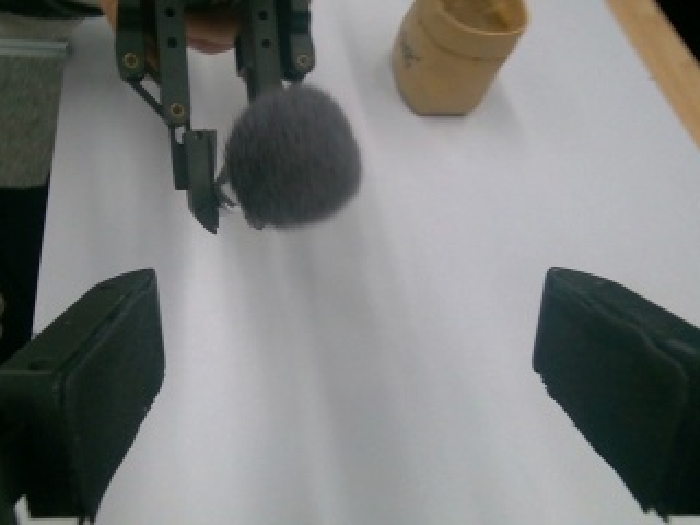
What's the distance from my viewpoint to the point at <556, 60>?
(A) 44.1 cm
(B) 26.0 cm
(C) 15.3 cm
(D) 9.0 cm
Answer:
(A)
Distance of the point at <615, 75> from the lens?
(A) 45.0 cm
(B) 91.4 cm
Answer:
(A)
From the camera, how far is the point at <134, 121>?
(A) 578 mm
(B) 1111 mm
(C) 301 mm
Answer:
(C)
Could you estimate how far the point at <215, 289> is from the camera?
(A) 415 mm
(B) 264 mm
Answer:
(B)
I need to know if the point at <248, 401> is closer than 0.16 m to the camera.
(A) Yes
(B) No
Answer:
(B)
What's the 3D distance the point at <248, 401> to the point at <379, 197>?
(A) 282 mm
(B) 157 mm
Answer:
(B)
